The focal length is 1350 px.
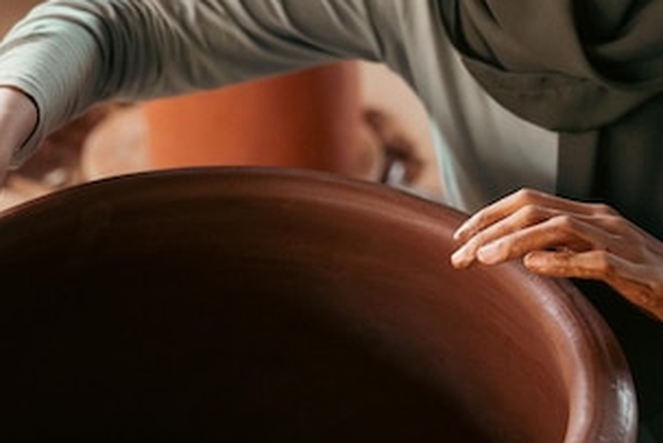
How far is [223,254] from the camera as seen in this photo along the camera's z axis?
3.99 feet

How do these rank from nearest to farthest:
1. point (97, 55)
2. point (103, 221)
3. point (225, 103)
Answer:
point (103, 221)
point (97, 55)
point (225, 103)

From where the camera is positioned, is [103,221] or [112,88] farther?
[112,88]

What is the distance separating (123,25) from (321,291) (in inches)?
15.8

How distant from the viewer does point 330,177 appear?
1.19 meters

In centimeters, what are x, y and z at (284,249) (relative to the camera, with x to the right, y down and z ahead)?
(-4, 3, 122)

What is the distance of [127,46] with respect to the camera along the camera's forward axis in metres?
1.44

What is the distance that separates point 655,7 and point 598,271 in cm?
38

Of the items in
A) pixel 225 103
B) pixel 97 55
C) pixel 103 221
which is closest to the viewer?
pixel 103 221

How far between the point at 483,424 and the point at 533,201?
0.27m

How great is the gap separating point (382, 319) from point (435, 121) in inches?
12.9

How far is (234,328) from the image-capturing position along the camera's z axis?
127 centimetres

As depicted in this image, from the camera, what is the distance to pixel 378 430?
50.9 inches

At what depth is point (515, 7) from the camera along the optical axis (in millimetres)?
1288

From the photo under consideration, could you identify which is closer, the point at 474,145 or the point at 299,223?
the point at 299,223

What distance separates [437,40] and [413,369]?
0.37 metres

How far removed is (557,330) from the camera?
101 centimetres

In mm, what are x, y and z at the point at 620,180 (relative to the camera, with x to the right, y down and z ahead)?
(282, -41, 1331)

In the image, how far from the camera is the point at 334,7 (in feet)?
4.90

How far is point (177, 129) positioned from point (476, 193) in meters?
1.01

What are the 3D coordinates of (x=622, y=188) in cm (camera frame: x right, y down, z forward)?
(29, -3, 134)

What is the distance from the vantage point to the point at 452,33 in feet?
4.58

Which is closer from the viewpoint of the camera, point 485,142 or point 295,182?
point 295,182
